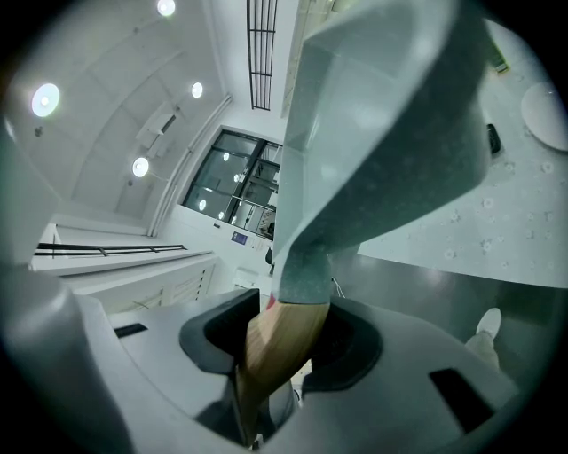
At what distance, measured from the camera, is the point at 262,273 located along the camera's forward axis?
12.476ft

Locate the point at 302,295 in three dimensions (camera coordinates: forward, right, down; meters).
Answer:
(0.072, 0.011, 0.041)

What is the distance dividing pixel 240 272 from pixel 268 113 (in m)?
5.507

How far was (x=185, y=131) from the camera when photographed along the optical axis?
10.590ft

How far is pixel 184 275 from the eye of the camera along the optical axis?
7.143 feet

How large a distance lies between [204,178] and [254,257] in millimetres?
3105

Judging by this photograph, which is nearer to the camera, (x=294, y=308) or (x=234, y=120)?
(x=294, y=308)

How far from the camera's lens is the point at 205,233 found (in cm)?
367.2

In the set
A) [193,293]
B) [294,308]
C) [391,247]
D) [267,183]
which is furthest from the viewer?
[267,183]

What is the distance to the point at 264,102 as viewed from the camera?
365.7 centimetres

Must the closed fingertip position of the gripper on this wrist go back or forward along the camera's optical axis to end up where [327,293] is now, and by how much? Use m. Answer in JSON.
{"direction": "back", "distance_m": 0.032}

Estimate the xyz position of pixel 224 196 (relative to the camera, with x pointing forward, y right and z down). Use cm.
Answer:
(403.5, -186.7, -92.0)

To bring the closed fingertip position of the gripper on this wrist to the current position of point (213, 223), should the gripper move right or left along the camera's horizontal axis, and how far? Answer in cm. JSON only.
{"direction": "left", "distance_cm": 207.1}

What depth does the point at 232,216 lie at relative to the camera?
4012 millimetres

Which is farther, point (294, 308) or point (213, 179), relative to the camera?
point (213, 179)

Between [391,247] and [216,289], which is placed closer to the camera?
[391,247]

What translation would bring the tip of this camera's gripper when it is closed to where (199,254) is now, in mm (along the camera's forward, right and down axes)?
(2980, -2163, 719)

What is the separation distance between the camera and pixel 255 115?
3950 mm

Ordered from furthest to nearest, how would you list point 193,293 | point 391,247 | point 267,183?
point 267,183
point 193,293
point 391,247

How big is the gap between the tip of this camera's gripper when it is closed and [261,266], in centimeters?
393.8

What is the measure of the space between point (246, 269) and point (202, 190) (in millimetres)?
2921

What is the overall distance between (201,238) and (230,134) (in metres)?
3.807

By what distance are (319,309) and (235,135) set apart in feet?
18.286

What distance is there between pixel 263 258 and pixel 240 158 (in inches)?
134.10

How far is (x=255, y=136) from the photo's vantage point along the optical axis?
410.9 centimetres

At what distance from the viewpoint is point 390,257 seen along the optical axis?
313 millimetres

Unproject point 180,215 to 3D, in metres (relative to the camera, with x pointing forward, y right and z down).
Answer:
(3.590, -3.216, -0.288)
